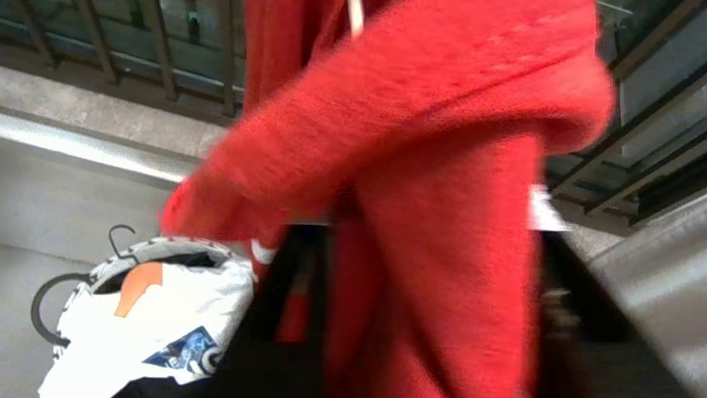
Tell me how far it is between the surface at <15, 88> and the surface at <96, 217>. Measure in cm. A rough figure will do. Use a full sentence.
distance from the surface at <15, 88> to the surface at <96, 217> is roughly 31 cm
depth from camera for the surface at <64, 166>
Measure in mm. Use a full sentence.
The distance from the camera to the surface at <64, 166> is 1160 mm.
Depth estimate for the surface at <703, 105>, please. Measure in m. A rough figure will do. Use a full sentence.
The surface at <703, 105> sits 0.71 m from the camera.
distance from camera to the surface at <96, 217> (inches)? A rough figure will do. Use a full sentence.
From the viewpoint of this photo, the surface at <96, 217> is 45 in away.
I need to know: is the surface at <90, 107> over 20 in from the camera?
yes
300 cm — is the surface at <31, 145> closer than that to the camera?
yes
